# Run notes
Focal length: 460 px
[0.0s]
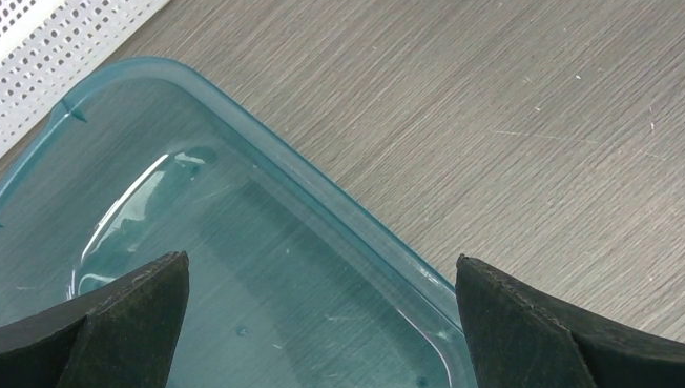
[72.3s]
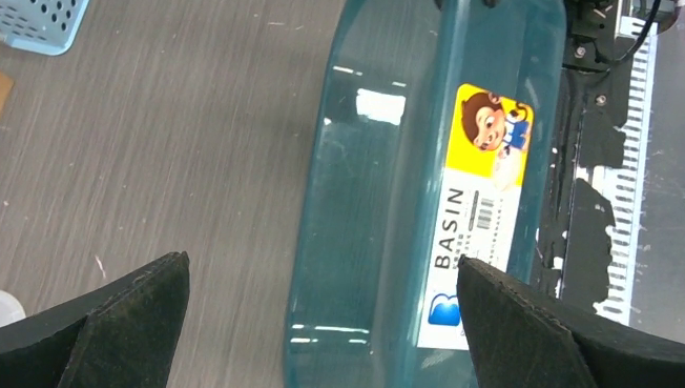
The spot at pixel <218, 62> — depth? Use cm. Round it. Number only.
49
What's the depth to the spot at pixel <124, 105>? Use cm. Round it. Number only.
47
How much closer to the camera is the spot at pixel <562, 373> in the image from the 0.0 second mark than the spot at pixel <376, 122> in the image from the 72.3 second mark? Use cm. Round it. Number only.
39
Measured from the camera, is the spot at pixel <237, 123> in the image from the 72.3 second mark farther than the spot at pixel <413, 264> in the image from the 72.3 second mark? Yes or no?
Yes.
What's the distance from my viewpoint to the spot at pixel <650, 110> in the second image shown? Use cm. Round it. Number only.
48
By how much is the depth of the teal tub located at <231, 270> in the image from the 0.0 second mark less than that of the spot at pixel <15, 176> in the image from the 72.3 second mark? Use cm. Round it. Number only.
11
